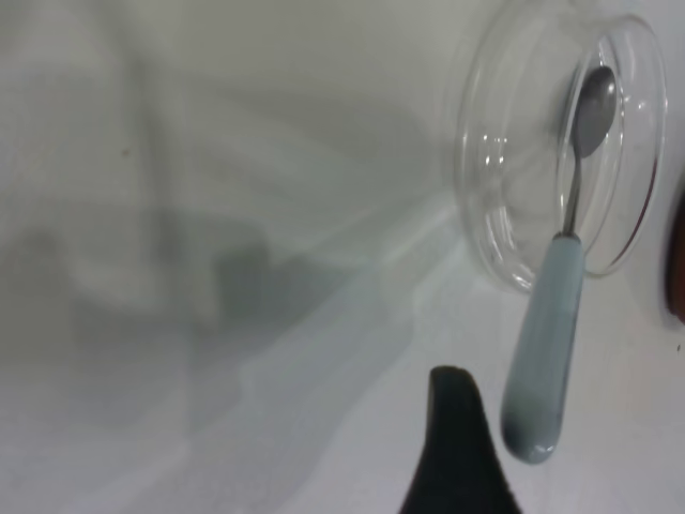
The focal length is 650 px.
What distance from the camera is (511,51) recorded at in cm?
18.4

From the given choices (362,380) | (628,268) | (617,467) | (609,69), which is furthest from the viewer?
(617,467)

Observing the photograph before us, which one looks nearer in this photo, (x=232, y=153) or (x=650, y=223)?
(x=232, y=153)

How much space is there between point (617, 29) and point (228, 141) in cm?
16.4

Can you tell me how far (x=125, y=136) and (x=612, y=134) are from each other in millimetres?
188

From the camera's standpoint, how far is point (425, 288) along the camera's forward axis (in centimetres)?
17.8

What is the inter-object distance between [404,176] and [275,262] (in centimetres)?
4.4

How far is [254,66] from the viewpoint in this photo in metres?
0.125

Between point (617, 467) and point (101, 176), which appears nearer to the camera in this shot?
point (101, 176)

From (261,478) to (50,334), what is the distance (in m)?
0.062

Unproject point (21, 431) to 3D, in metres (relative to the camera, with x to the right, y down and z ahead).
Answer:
(-0.053, 0.027, 0.107)

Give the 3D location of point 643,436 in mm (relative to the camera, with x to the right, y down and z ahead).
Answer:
(148, 87, 333)

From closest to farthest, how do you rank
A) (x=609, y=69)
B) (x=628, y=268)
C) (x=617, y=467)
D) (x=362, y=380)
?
(x=362, y=380) < (x=609, y=69) < (x=628, y=268) < (x=617, y=467)

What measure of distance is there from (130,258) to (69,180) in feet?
0.056

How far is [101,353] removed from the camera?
0.114 meters

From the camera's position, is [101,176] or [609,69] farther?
[609,69]

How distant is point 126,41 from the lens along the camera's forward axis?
0.107m

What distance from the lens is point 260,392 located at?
14.2 centimetres

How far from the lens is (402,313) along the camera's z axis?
17.3cm

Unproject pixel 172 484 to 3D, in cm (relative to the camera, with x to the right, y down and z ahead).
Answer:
(-3.5, 4.4, 13.1)

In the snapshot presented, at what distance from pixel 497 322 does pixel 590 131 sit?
0.072 meters

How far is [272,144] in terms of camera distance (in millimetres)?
132

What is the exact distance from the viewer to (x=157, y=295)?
0.120 metres
